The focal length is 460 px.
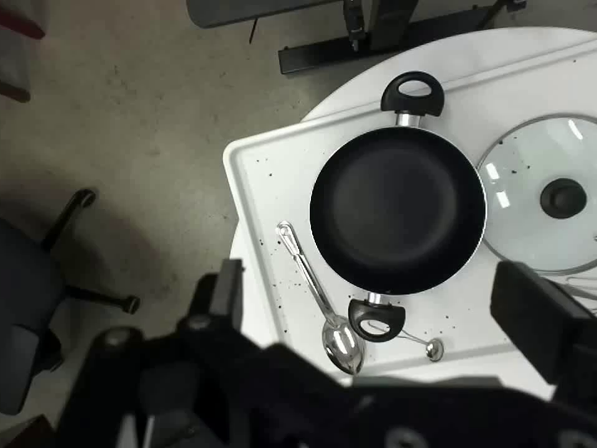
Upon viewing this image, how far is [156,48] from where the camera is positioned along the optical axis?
1.57 m

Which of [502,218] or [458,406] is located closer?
[458,406]

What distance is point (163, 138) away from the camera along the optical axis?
1631mm

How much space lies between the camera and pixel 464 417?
0.09 metres

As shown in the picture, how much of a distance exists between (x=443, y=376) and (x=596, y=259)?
306mm

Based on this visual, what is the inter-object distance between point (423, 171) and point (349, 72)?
33.75 inches

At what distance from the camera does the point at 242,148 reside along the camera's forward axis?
0.79 meters

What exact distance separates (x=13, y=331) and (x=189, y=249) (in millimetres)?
682

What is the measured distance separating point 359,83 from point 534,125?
0.28m

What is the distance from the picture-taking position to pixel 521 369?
2.537ft

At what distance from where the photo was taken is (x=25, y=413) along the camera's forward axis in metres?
1.94

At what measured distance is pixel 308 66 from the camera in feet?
4.71

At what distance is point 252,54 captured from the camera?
60.29 inches

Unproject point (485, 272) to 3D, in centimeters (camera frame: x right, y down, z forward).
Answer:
(30.7, 8.0, 76.5)

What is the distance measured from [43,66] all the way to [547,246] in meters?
1.73

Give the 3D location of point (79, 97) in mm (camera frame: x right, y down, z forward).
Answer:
(-807, -466, 1649)

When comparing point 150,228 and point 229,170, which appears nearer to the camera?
point 229,170

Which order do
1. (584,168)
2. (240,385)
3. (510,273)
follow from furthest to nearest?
(584,168) > (510,273) > (240,385)

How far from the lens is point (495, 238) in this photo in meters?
0.75

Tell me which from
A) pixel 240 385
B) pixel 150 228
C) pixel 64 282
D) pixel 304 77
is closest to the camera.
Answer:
pixel 240 385

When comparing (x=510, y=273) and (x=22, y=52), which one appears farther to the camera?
(x=22, y=52)

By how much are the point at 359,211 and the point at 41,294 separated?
2.987 feet

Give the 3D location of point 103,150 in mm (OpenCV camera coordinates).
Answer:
(-727, -275, 1674)
